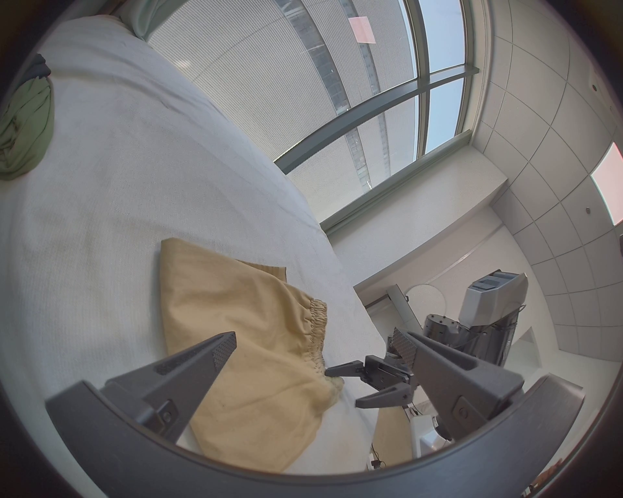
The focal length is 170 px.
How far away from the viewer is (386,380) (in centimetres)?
19.5

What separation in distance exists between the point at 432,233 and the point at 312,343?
2059 millimetres

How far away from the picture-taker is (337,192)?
1.866 metres

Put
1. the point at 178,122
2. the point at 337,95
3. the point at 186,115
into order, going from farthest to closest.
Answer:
the point at 337,95
the point at 186,115
the point at 178,122

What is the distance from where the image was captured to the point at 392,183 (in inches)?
70.87

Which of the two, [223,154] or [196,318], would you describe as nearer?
[196,318]

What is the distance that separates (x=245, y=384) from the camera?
11.1 cm

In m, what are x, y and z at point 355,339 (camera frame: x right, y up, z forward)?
(0.150, -0.306, 0.519)

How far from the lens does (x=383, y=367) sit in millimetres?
212

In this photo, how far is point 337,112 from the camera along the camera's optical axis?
112.7 centimetres

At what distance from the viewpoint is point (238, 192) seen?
0.380 metres

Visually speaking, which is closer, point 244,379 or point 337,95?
point 244,379

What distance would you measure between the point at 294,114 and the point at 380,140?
94.3 cm

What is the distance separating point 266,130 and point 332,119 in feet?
1.835

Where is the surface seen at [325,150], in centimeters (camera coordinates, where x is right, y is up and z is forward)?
(12.6, 86.0, 134.1)

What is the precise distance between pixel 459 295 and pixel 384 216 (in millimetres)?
1726

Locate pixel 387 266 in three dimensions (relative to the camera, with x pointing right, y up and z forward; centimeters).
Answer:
(90.3, -20.9, 188.2)

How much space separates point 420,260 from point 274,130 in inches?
98.03

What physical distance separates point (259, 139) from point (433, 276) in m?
2.747

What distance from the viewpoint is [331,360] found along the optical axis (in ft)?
1.042

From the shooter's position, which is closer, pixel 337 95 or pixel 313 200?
pixel 337 95

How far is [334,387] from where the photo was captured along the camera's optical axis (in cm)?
19.9

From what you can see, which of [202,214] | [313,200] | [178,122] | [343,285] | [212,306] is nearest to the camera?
[212,306]
